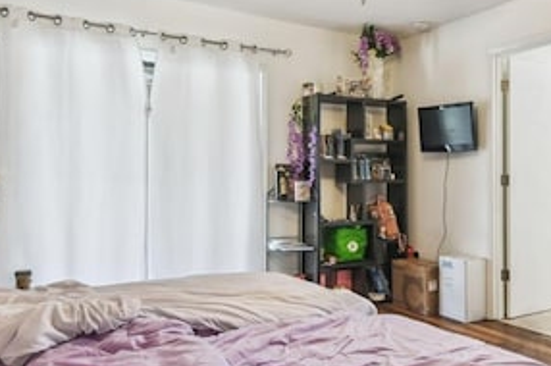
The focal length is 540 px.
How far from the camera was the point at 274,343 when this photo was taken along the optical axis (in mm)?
1918

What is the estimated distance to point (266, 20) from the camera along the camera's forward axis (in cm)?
462

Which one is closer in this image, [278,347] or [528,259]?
[278,347]

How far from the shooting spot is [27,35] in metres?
3.87

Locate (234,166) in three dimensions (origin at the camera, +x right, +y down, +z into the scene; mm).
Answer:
(-286, -130, 4408)

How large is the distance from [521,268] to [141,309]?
3.12 m

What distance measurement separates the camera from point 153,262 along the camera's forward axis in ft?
13.6

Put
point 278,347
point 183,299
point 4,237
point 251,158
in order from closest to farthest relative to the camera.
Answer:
1. point 278,347
2. point 183,299
3. point 4,237
4. point 251,158

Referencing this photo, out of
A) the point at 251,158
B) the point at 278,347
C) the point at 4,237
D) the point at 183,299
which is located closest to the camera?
the point at 278,347

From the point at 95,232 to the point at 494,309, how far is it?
3012 millimetres

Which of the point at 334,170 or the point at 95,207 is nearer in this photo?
the point at 95,207

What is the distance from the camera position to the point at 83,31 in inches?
158

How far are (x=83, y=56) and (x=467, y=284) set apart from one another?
3224 mm

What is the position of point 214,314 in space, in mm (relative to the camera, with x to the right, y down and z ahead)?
(-216, 518, 2209)

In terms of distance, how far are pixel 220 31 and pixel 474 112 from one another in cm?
214

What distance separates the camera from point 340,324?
81.6 inches

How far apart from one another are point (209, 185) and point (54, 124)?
1095mm

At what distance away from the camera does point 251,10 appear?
4.44m

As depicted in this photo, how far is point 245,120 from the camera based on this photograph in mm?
4469

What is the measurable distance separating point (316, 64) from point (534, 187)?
2.17 meters

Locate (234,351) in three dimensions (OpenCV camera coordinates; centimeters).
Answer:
(-12, 56, 186)

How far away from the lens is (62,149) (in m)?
3.93
